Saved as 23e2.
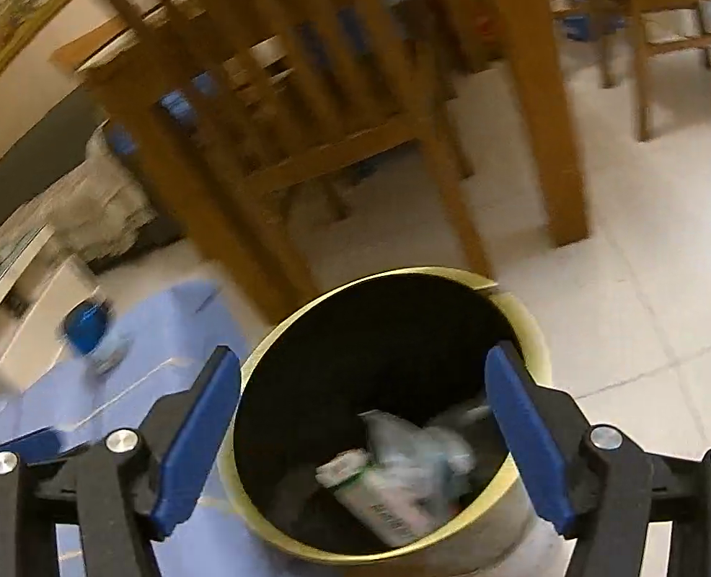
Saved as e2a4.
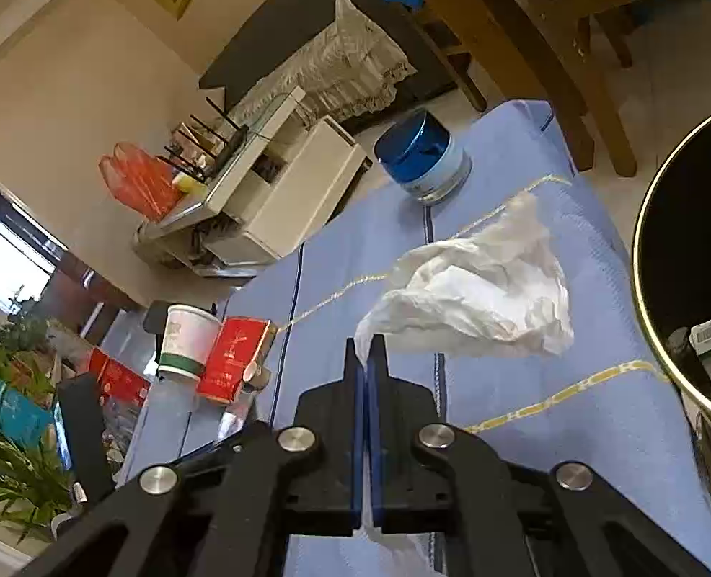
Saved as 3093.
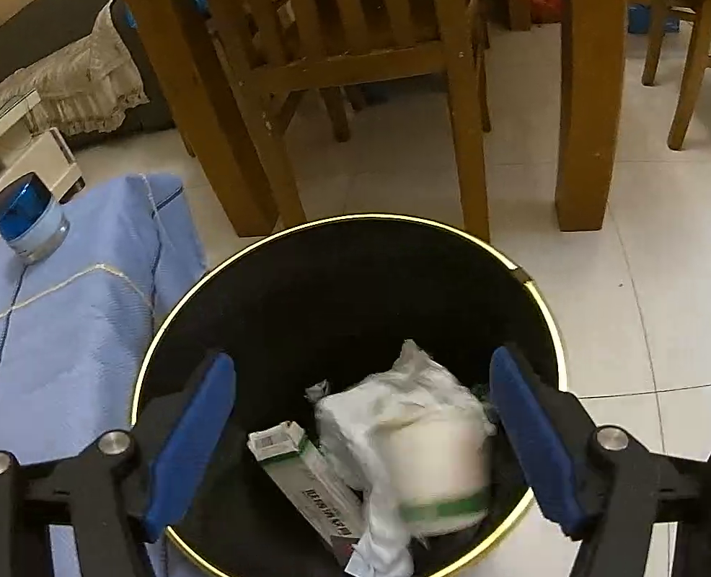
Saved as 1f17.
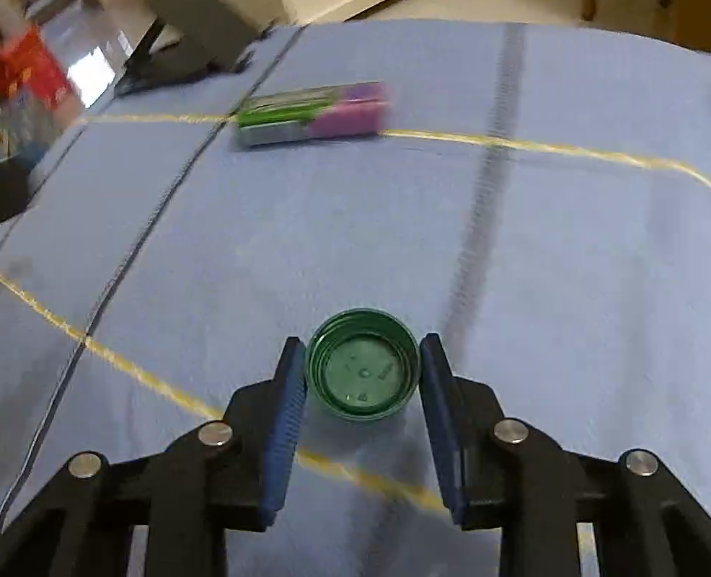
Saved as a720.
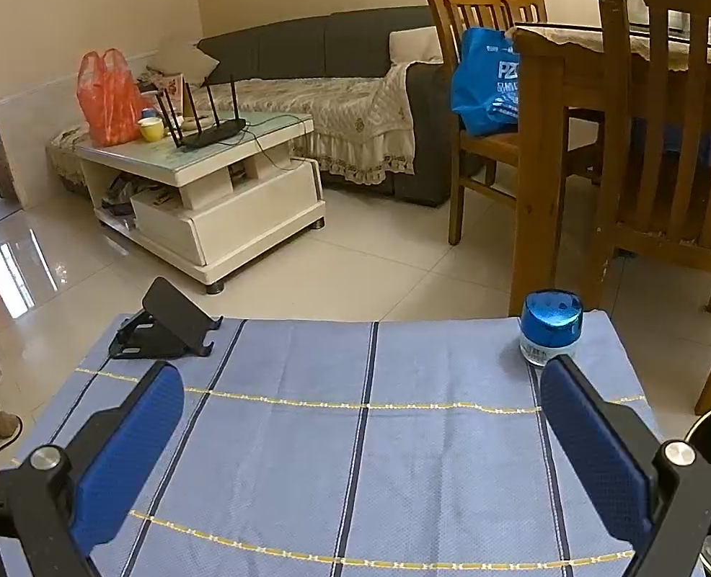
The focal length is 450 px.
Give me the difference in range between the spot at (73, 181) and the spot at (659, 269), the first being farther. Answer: 118.7 cm.
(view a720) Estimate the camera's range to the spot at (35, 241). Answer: 204.7 cm.
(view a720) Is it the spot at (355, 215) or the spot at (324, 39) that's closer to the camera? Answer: The spot at (355, 215).
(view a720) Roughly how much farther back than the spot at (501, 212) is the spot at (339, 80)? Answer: 62.0 cm.
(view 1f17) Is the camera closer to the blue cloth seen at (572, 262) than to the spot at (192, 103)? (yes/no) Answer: Yes.
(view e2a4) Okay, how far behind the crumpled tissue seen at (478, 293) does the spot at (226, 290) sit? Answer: 197.3 cm.
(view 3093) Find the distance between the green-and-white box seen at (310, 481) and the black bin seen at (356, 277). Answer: 16.6 cm.
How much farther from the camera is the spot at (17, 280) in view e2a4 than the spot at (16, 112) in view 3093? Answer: 178.1 cm.
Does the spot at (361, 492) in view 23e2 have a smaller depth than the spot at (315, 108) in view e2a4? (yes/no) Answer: Yes.
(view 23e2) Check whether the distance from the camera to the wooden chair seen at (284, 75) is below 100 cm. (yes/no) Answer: Yes.
